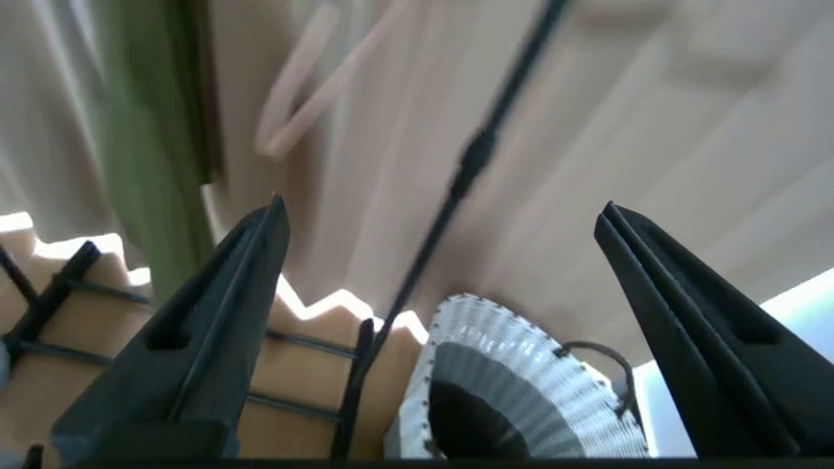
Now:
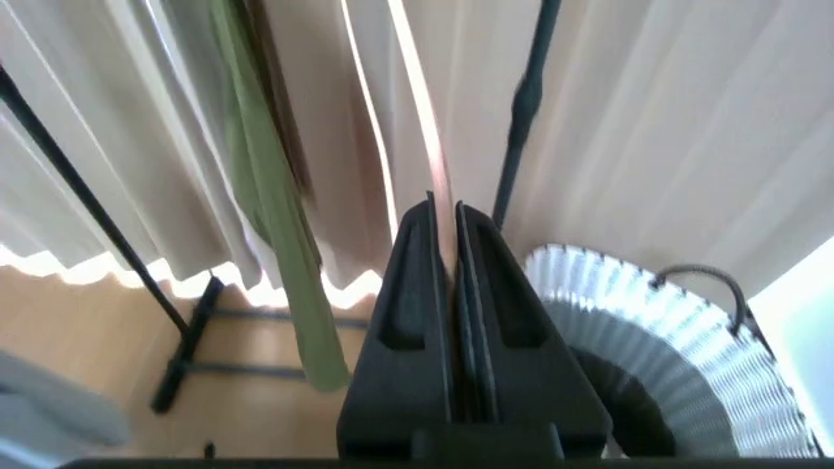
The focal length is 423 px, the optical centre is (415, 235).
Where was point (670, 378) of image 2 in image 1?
[553, 442]
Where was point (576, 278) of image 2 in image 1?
[486, 328]
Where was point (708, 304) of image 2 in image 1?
[602, 383]
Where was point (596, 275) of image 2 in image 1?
[505, 331]
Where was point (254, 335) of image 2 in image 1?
[125, 320]
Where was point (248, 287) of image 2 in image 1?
[129, 263]
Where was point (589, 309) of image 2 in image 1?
[491, 361]
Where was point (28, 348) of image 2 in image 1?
out of view
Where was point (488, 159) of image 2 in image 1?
[426, 191]
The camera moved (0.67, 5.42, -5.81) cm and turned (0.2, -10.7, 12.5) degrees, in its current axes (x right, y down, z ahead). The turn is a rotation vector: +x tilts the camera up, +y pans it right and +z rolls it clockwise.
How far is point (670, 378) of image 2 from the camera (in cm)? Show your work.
Same point in image 1: (553, 442)
Lens distortion: small
With the camera's turn undone = (553, 442) rotated by (-0.2, 10.7, -12.5) degrees = (695, 416)
Shift in y = 416 - 378 = 38 px
Pixels from centre = 416 - 235 = 181 px
Depth = (focal length * move down - pixels from centre * move ahead) / shift = (423 * 5.42 - 181 * (-5.81)) / 38 = (2292.66 - (-1051.61)) / 38 = 3344.27 / 38 = 88.0 cm
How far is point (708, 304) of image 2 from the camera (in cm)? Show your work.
Same point in image 1: (602, 383)
Lens distortion: small
With the camera's turn undone = (602, 383) rotated by (-0.2, 10.7, -12.5) degrees = (739, 344)
Shift in y = 344 - 304 = 40 px
Pixels from centre = 344 - 235 = 109 px
Depth = (focal length * move down - pixels from centre * move ahead) / shift = (423 * 5.42 - 109 * (-5.81)) / 40 = (2292.66 - (-633.29)) / 40 = 2925.95 / 40 = 73.1 cm
